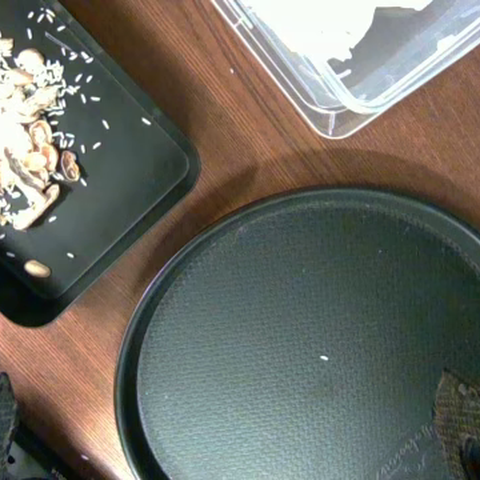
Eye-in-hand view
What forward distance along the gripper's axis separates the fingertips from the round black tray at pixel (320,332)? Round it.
About 23 centimeters along the axis.
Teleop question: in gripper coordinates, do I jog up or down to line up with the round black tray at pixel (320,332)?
Move the gripper down.
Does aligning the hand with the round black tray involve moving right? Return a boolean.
True
